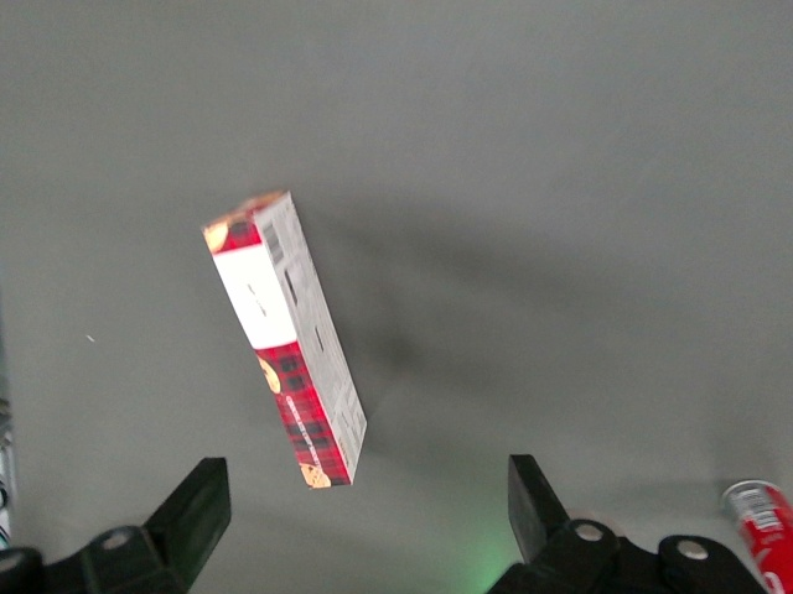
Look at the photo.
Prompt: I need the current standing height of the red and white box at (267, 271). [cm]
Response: 8.7

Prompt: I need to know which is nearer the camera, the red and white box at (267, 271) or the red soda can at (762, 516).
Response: red and white box

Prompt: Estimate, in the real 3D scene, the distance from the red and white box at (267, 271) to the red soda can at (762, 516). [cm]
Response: 47.8

